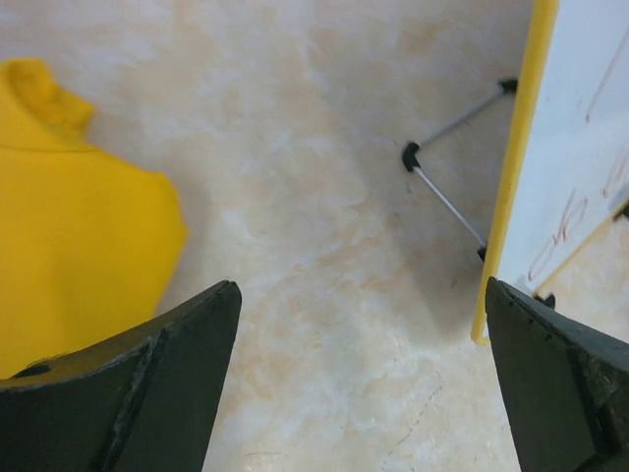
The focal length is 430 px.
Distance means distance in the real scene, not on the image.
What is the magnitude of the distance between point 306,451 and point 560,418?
0.212 meters

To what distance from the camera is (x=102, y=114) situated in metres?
0.296

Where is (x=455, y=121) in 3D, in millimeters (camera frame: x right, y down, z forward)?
(122, -99, 356)

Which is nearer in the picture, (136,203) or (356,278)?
(136,203)

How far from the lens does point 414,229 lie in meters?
0.320

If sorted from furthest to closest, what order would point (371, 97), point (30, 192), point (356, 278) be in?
point (371, 97) > point (356, 278) > point (30, 192)

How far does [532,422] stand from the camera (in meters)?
0.100

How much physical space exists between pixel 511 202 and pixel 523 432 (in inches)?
4.17

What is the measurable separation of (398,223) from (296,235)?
7.9cm

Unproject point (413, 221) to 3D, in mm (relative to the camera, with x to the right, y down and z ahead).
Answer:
(77, -11, 322)

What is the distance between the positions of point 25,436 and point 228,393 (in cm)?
21.6

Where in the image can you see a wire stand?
[442, 192]

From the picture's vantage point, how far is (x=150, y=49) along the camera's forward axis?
316 millimetres

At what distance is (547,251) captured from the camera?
257 mm

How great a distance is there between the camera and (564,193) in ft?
0.724

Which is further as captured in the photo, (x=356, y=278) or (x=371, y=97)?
(x=371, y=97)

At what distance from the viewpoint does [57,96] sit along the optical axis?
0.227 metres

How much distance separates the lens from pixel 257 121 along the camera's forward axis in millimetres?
318
